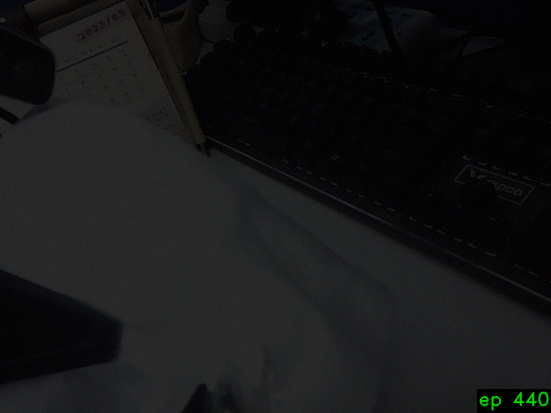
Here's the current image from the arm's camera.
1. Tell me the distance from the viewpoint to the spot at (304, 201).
0.339 meters
